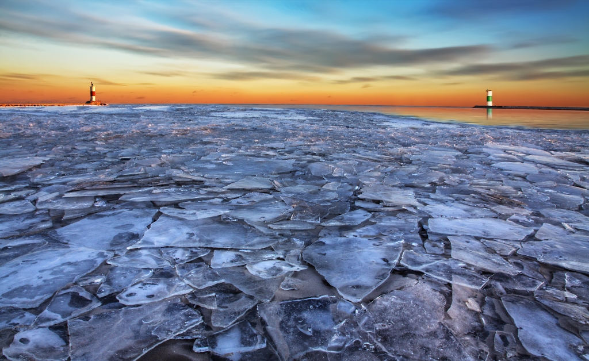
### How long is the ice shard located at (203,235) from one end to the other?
It measures roughly 0.68 m.

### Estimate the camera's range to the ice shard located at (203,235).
Approximately 1.90 m.

